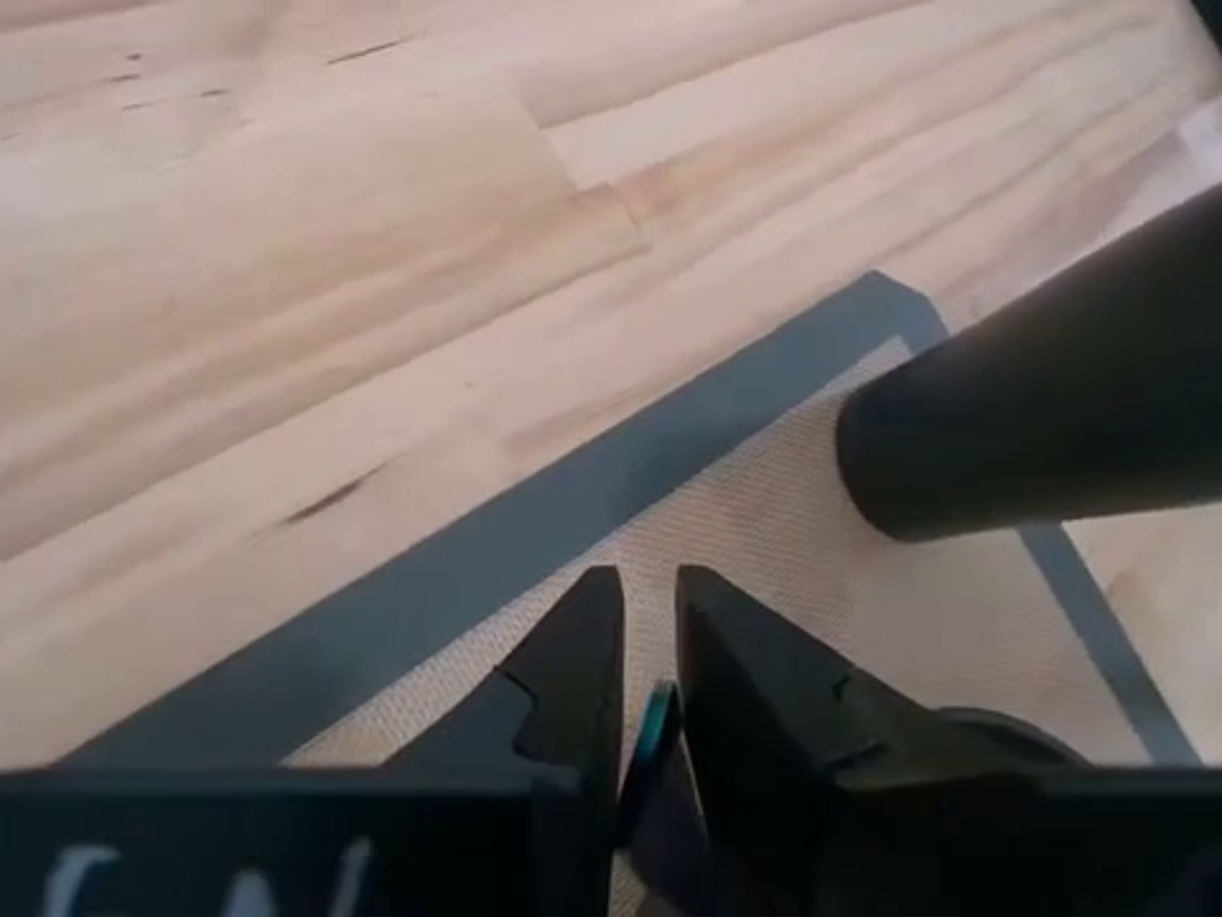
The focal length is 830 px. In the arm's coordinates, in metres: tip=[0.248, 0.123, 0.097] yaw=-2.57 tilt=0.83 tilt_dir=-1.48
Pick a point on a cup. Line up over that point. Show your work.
Cup: pixel (1106, 370)
Going straight down, the gripper lands at: (425, 686)
Error right in the picture ~ 0.132 m
Error up in the picture ~ 0.070 m
Picture right, in the arm's axes = (cos(yaw), sin(yaw)) = (cos(-2.57), sin(-2.57)) = (-0.841, -0.541)
Picture up, in the arm's axes = (-sin(yaw), cos(yaw)) = (0.541, -0.841)
Move = error right * picture right + error up * picture up = 0.132 * (-0.841, -0.541) + 0.070 * (0.541, -0.841) = (-0.073, -0.130) m
Goal = tip + move = (0.248, 0.123) + (-0.073, -0.130) = (0.175, -0.007) m
Distance to move = sqrt((-0.073)**2 + (-0.130)**2) = 0.149 m
Lined up to begin with (within 0.02 m)? 0.149 >= 0.02, so no
